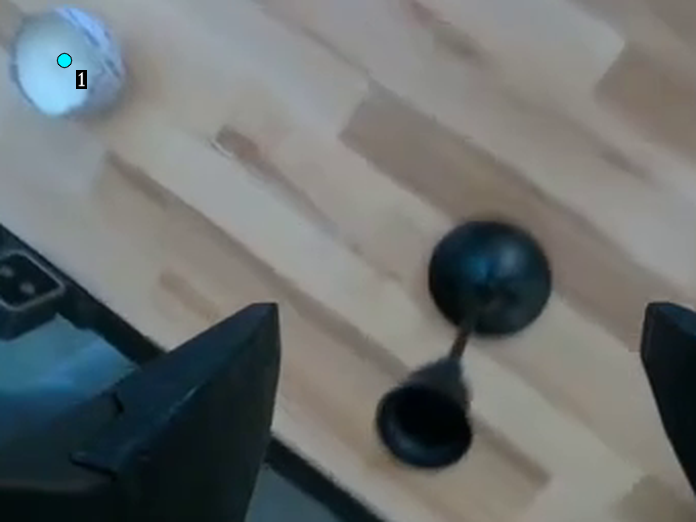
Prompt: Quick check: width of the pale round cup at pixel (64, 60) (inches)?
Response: 2.7 inches

